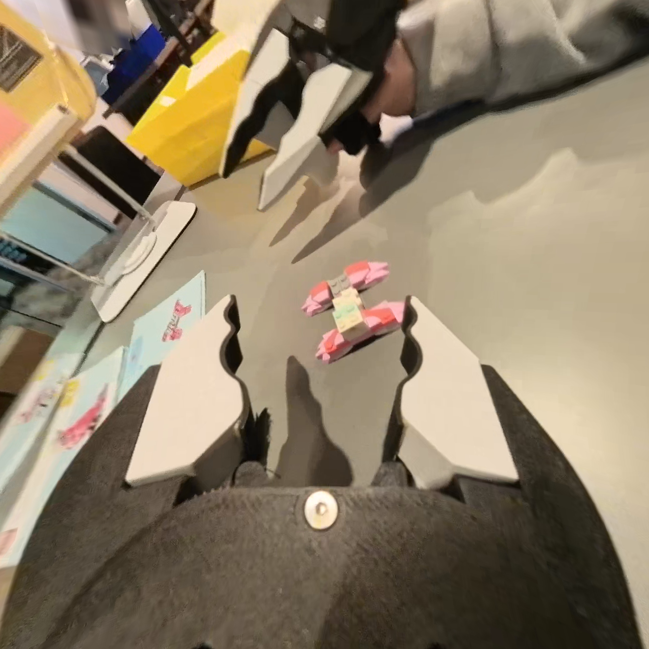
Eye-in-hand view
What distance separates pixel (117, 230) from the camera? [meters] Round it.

Close to 3.42 metres.

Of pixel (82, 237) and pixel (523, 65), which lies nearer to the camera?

Pixel (523, 65) is nearer the lens.

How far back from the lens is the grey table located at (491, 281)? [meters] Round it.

0.16 metres, roughly.

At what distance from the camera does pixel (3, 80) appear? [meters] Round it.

Looks like 0.32 metres.

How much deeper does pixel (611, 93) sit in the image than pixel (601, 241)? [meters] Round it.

0.03 metres behind.

